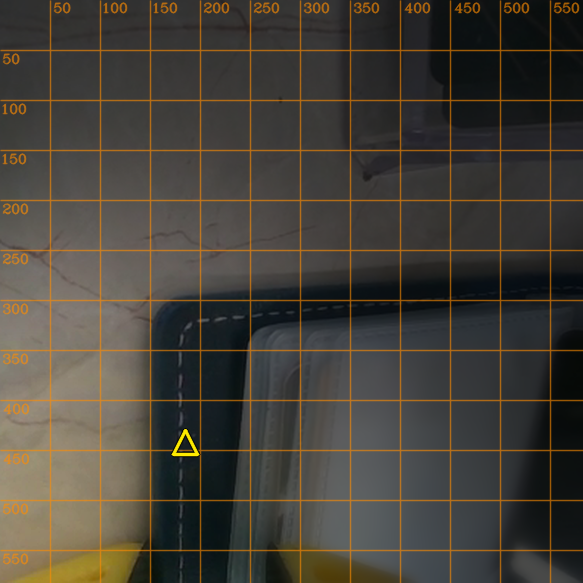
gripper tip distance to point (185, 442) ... 24 millimetres
